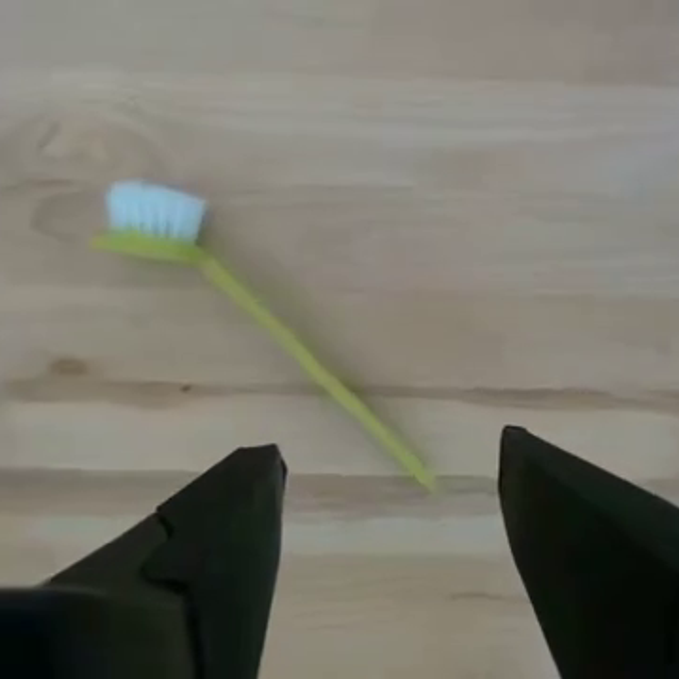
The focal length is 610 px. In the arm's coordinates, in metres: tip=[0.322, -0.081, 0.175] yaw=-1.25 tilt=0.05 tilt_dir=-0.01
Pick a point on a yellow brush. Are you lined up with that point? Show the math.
Yellow brush: at (257, 310)
Where the gripper would land: (343, 268)
Error right in the image ≈ -0.041 m
Error up in the image ≈ -0.020 m
Image right, in the arm's axes = (cos(yaw), sin(yaw)) = (cos(-1.25), sin(-1.25)) = (0.315, -0.949)
Image up, in the arm's axes = (-sin(yaw), cos(yaw)) = (0.949, 0.315)
Move = error right · image right + error up · image up = -0.041 · (0.315, -0.949) + (-0.020) · (0.949, 0.315) = (-0.032, 0.033) m
New position = tip + move = (0.322, -0.081) + (-0.032, 0.033) = (0.290, -0.048) m
Length of the move = √((-0.032)² + 0.033²) = 0.046 m
Lined up (within 0.02 m)? 0.046 ≥ 0.02, so no
